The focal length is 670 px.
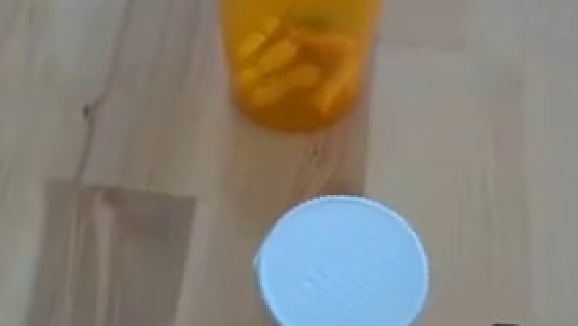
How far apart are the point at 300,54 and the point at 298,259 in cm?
7.4

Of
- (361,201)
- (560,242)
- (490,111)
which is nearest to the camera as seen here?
(361,201)

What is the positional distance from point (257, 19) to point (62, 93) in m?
0.071

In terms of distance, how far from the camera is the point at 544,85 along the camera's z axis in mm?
204

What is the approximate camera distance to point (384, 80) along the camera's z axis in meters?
0.202

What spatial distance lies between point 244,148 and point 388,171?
4.0 cm

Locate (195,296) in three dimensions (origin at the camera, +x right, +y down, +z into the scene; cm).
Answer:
(-2.4, 3.4, 16.5)

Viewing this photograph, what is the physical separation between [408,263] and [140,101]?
0.113 meters

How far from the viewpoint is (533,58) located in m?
0.209

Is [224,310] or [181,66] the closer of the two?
[224,310]

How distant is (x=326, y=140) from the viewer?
0.625ft

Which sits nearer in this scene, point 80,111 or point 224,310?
point 224,310

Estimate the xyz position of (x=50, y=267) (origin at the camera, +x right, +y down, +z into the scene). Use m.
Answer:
(-0.061, 0.027, 0.167)

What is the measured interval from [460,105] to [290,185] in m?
0.057

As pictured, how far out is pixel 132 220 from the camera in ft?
0.574

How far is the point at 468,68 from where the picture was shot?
0.675 feet

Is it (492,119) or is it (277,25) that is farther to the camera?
(492,119)

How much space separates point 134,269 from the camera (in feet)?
0.550

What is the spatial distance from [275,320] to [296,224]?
17mm

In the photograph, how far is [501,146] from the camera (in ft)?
0.630

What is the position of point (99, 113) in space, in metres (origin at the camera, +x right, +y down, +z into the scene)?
(-0.054, -0.014, 0.192)

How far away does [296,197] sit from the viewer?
180 mm

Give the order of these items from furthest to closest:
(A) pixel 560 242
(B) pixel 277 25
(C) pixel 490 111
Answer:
(C) pixel 490 111, (A) pixel 560 242, (B) pixel 277 25
